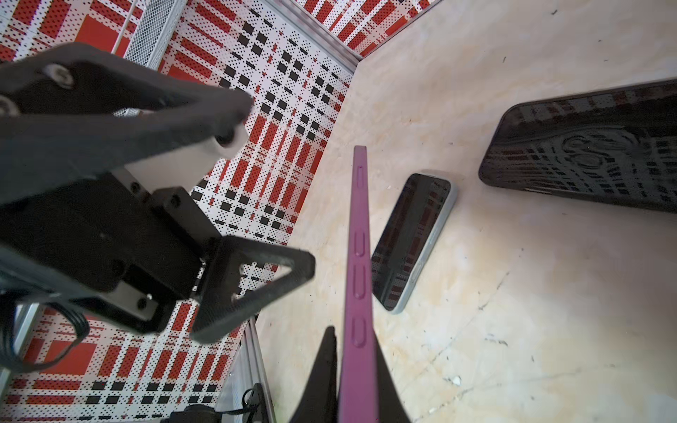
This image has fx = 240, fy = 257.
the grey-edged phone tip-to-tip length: 0.147 m
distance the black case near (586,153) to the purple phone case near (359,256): 0.188 m
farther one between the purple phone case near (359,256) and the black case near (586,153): the black case
